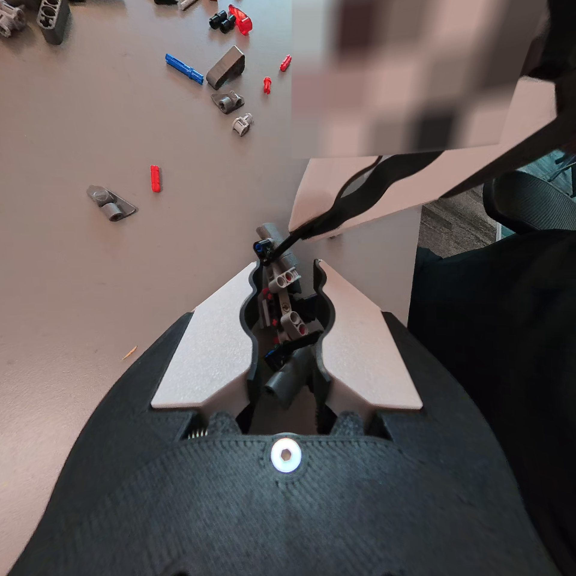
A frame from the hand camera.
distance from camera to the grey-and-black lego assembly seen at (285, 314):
13 cm
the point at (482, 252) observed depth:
27 cm
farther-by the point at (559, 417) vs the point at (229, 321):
7 cm
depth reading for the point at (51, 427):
11 cm
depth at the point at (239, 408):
7 cm
